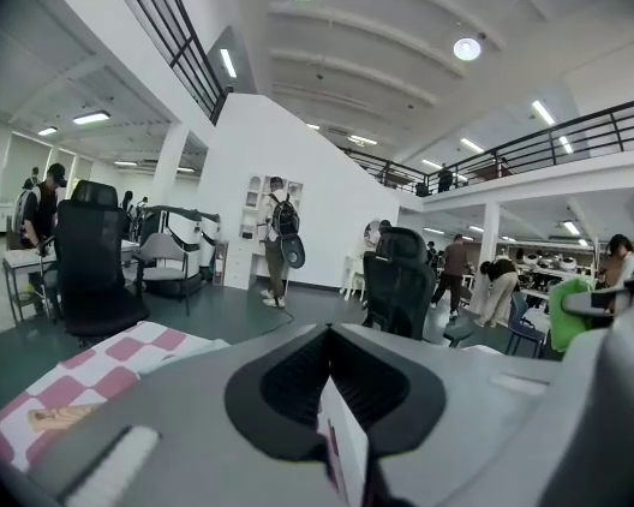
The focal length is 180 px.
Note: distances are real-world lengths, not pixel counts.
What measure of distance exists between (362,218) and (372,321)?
8.845 feet

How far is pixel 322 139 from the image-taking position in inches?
119.94

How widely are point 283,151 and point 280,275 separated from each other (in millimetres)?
2211

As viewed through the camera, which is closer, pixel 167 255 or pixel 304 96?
pixel 167 255

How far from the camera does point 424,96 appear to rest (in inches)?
158.48

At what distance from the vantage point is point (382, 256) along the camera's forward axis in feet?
2.837

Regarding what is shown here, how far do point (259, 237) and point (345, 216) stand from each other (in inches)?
62.82

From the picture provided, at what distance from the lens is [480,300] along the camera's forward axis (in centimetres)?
277.1

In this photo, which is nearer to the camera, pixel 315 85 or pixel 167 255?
pixel 167 255

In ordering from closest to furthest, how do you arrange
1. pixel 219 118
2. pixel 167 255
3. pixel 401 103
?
pixel 167 255, pixel 219 118, pixel 401 103

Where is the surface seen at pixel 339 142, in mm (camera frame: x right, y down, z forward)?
(947, -4974, 7159)

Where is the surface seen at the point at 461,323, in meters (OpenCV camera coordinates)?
(2.458, 1.272, 2.493)

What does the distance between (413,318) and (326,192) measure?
2.838 m

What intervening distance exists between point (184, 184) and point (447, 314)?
24.856 ft

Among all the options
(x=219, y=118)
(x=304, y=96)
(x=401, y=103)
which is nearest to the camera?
(x=219, y=118)

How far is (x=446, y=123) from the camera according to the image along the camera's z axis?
4067mm

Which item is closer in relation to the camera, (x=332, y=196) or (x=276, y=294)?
(x=276, y=294)

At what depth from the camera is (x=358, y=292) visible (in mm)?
3494

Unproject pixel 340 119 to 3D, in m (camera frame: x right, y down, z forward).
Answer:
(0.904, -5.530, 6.263)

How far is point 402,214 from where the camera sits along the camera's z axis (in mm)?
5590

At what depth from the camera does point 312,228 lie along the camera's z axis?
10.643ft

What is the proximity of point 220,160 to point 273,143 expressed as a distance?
1035 mm

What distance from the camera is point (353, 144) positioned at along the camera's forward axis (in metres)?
7.218
